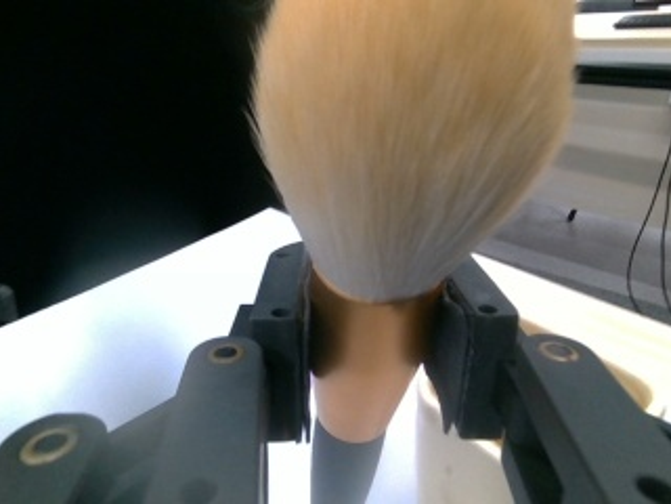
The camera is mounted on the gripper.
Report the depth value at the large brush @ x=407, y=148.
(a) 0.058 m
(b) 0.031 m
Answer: a
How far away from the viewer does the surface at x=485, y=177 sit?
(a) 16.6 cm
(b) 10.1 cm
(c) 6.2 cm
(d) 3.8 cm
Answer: c
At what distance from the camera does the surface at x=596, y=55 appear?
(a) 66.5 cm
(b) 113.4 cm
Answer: b
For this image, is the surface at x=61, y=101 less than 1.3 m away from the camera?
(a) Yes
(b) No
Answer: a
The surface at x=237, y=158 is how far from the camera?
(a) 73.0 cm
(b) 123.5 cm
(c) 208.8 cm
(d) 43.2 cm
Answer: b
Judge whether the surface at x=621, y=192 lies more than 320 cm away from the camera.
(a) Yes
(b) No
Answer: b
